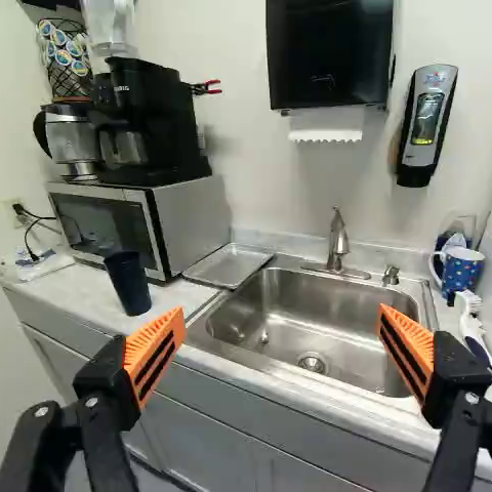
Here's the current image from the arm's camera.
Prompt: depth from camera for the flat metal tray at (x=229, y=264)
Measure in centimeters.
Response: 89.5 cm

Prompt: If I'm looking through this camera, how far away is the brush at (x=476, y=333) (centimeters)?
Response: 55.3 cm

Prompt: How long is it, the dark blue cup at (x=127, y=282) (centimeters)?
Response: 17.4 cm

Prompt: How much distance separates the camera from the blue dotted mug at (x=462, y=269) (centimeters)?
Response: 64.4 cm

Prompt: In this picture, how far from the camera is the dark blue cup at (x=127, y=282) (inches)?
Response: 24.1 in

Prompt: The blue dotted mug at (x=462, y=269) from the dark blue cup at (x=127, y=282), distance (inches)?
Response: 34.2 in

